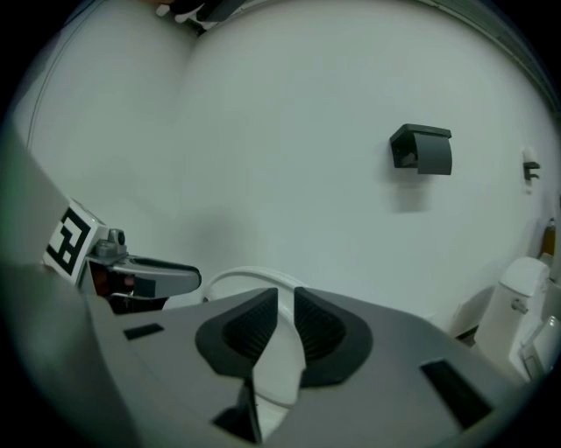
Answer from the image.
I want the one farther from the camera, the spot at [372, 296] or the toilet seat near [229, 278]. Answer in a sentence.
The spot at [372, 296], it's more distant.
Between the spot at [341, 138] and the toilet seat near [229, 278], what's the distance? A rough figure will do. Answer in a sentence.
It's about 47cm.
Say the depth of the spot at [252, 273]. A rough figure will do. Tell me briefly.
About 18cm.
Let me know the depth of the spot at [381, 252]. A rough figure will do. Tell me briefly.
Approximately 37cm.
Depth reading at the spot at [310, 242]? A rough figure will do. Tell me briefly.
About 43cm from the camera.
